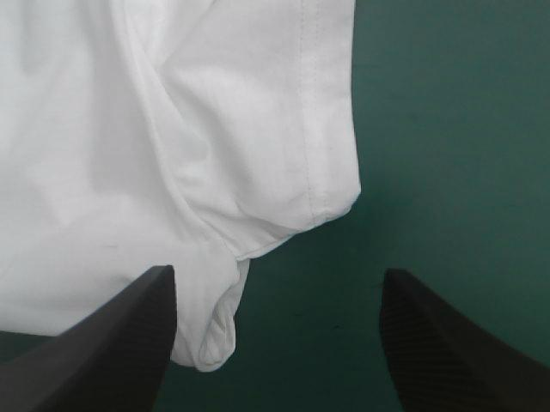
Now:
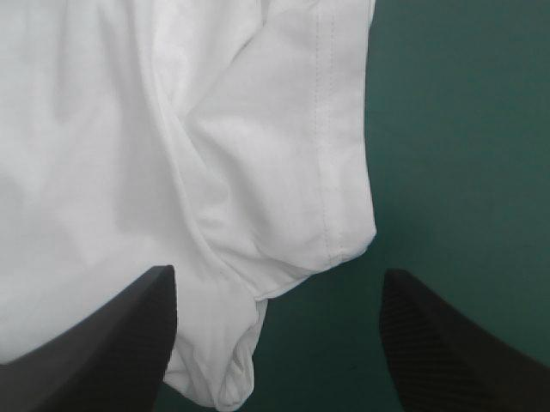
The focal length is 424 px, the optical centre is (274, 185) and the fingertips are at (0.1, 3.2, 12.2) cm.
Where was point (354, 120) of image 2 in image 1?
[341, 71]
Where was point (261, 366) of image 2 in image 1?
[244, 324]
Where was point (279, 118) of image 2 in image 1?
[261, 69]
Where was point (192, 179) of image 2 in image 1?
[170, 135]
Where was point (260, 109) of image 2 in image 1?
[241, 59]
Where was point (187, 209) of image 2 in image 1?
[165, 167]
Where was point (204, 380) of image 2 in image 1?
[183, 339]
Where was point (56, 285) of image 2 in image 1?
[29, 246]
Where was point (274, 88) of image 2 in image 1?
[256, 36]
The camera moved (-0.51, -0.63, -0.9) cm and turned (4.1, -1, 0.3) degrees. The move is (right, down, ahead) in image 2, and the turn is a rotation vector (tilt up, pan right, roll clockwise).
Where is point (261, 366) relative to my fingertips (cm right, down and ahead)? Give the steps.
Match in image 1: (244, 324)
Lens distortion: small
With the camera's turn undone = (244, 324) rotated by (-4.1, 1, -0.3) degrees = (252, 358)
Disparity in x = 252 − 261 = -9 px, too small to triangulate
Estimated depth ≈ 22.2 cm
Right of the camera = (x − centre x) × depth / focal length = (261 − 274) × 22.2 / 424 = -0.7 cm
Down from the camera = (y − centre y) × depth / focal length = (366 − 185) × 22.2 / 424 = 9.5 cm
Offset = (right, down, depth) − fingertips = (-0.7, 9.5, 22.2) − (0.1, 3.2, 12.2) = (-0.8, 6.3, 10.0) cm
Between the fingers? no
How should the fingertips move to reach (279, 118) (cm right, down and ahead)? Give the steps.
Match in image 1: (261, 69)
Lens distortion: small
With the camera's turn undone = (261, 69) rotated by (-4.1, 1, -0.3) degrees = (268, 101)
Disparity in y = 101 − 118 = -17 px
Pixels from centre = 101 − 185 = -84 px
Depth = (focal length × move down − pixels from centre × move ahead) / disparity = (424 × (-0.63) − (-84) × (-0.9)) / (-17) = (-267.12 − 75.6) / (-17) = -342.72 / (-17) = 20.2 cm
Right of the camera = (x − centre x) × depth / focal length = (279 − 274) × 20.2 / 424 = 0.2 cm
Down from the camera = (y − centre y) × depth / focal length = (118 − 185) × 20.2 / 424 = -3.2 cm
Offset = (right, down, depth) − fingertips = (0.2, -3.2, 20.2) − (0.1, 3.2, 12.2) = (0.1, -6.4, 8.0) cm
Between the fingers? no
